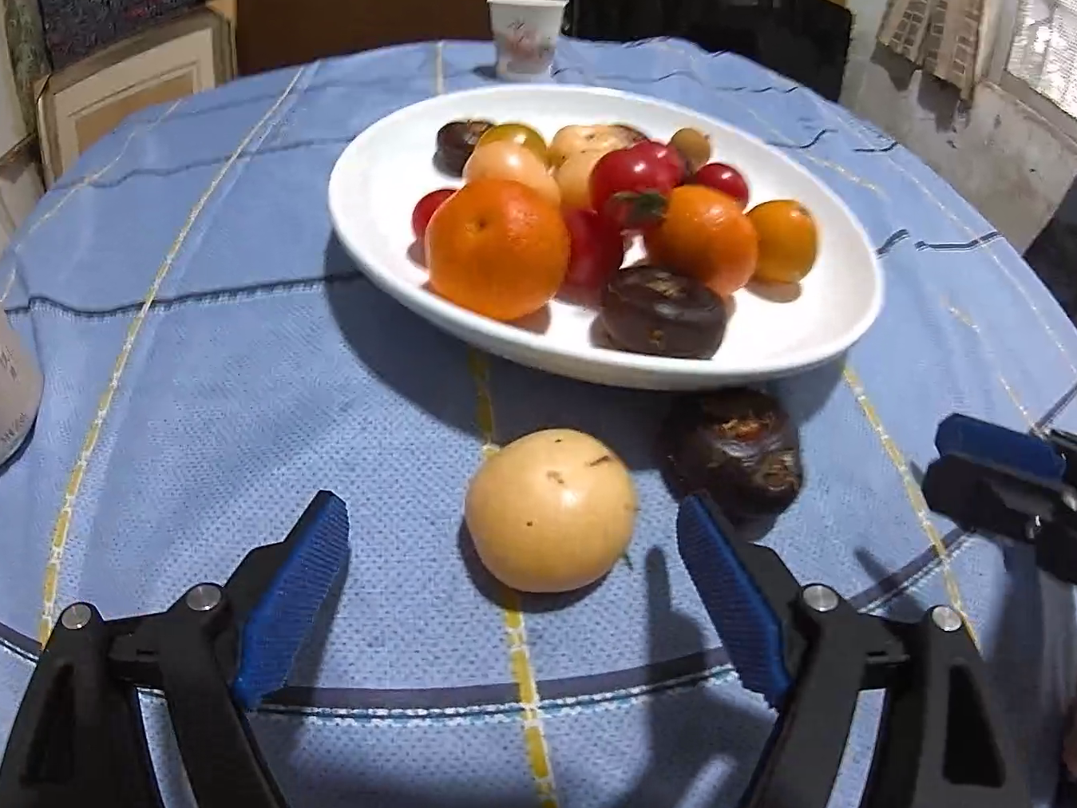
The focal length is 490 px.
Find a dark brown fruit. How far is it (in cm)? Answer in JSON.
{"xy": [658, 310], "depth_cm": 14.5}
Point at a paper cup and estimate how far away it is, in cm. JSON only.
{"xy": [524, 25], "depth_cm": 35.9}
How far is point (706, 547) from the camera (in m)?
0.093
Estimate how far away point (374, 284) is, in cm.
19.9
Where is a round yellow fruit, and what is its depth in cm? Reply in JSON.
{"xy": [551, 505], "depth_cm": 10.5}
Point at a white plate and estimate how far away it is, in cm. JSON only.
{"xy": [382, 174], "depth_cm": 21.5}
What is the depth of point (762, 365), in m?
0.122
